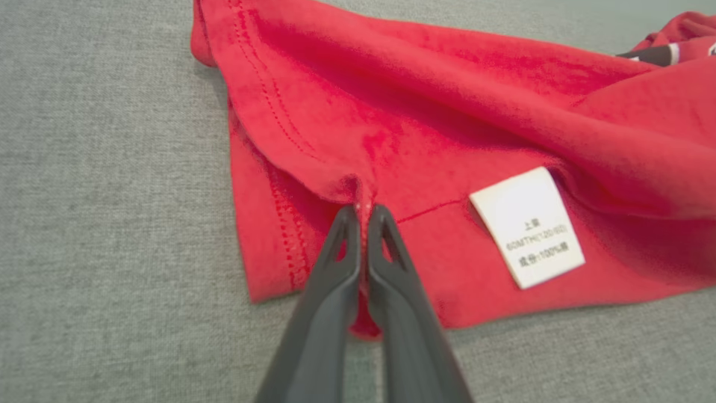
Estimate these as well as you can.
Question: Find the distance between point [263, 194] and the camera. No need to be exact. Tell me briefly.
Answer: Looks like 13cm.

Question: In this picture, how far from the camera is point [75, 37]? No need to be exact. Tell me briefly.
Answer: I'd say 15cm.

Question: Looking at this photo, is point [242, 257] farther from the camera than point [184, 97]?
Answer: no

Question: I'm checking: point [7, 19] further than 8cm from the camera?
Answer: yes

Question: Is the gap between the camera and point [551, 329] smaller than 20cm?
Answer: yes

